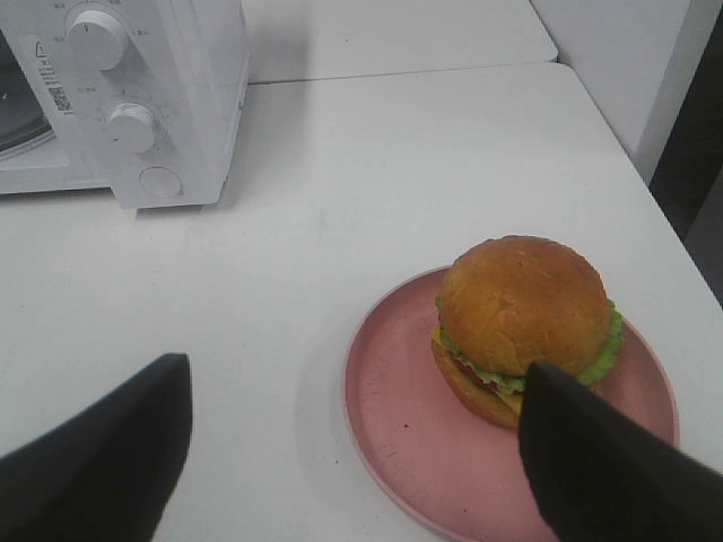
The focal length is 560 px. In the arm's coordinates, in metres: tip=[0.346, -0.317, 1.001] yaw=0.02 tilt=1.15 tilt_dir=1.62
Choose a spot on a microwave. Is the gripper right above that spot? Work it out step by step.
Microwave: pixel (124, 90)
Where the gripper would land: below the picture
Gap right in the picture ≈ -0.182 m
Gap up in the picture ≈ 0.332 m
Picture right, in the arm's axes = (cos(yaw), sin(yaw)) = (cos(0.02), sin(0.02)) = (1.000, 0.020)
Picture up, in the arm's axes = (-sin(yaw), cos(yaw)) = (-0.020, 1.000)
Move = gap right * picture right + gap up * picture up = -0.182 * (1.000, 0.020) + 0.332 * (-0.020, 1.000) = (-0.189, 0.328) m
Target = tip + move = (0.346, -0.317) + (-0.189, 0.328) = (0.157, 0.011) m
Length of the move = sqrt((-0.189)^2 + 0.328^2) = 0.379 m
Lined up (within 0.02 m)? 0.379 >= 0.02, so no
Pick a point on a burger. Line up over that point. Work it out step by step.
Burger: pixel (521, 299)
Where the gripper would land: below the picture
Gap right in the picture ≈ 0.085 m
Gap up in the picture ≈ 0.144 m
Picture right, in the arm's axes = (cos(yaw), sin(yaw)) = (cos(0.02), sin(0.02)) = (1.000, 0.020)
Picture up, in the arm's axes = (-sin(yaw), cos(yaw)) = (-0.020, 1.000)
Move = gap right * picture right + gap up * picture up = 0.085 * (1.000, 0.020) + 0.144 * (-0.020, 1.000) = (0.082, 0.146) m
Target = tip + move = (0.346, -0.317) + (0.082, 0.146) = (0.428, -0.171) m
Length of the move = sqrt(0.082^2 + 0.146^2) = 0.167 m
Lined up to begin with (within 0.02 m)? 0.167 >= 0.02, so no
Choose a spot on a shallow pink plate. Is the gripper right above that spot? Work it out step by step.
Shallow pink plate: pixel (447, 465)
Where the gripper would land: below the picture
Gap right in the picture ≈ 0.043 m
Gap up in the picture ≈ 0.092 m
Picture right, in the arm's axes = (cos(yaw), sin(yaw)) = (cos(0.02), sin(0.02)) = (1.000, 0.020)
Picture up, in the arm's axes = (-sin(yaw), cos(yaw)) = (-0.020, 1.000)
Move = gap right * picture right + gap up * picture up = 0.043 * (1.000, 0.020) + 0.092 * (-0.020, 1.000) = (0.041, 0.093) m
Target = tip + move = (0.346, -0.317) + (0.041, 0.093) = (0.387, -0.224) m
Length of the move = sqrt(0.041^2 + 0.093^2) = 0.102 m
Lined up (within 0.02 m)? 0.102 >= 0.02, so no
